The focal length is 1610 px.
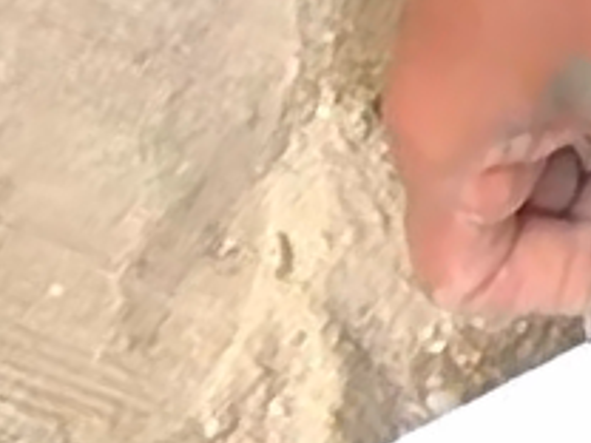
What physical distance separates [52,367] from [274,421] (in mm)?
58

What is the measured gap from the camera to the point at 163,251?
0.42 metres

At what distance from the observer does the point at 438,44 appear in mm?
298

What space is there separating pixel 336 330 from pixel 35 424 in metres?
0.08

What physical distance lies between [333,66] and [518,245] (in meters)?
0.13

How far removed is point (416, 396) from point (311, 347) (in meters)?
0.03

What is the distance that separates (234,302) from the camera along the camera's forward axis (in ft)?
1.39

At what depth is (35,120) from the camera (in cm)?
43.2

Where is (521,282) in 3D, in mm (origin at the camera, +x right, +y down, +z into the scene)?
(47, 13, 329)

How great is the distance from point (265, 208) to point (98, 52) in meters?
0.06

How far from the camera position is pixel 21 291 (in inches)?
16.61

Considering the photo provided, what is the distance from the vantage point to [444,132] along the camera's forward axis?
302mm

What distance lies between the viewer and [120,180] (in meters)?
0.43

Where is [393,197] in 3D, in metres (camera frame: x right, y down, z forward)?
(0.026, -0.006, 0.422)

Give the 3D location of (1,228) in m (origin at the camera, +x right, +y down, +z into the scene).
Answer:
(-0.075, 0.002, 0.425)

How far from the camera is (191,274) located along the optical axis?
0.43 m

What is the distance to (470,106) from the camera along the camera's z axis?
11.70 inches
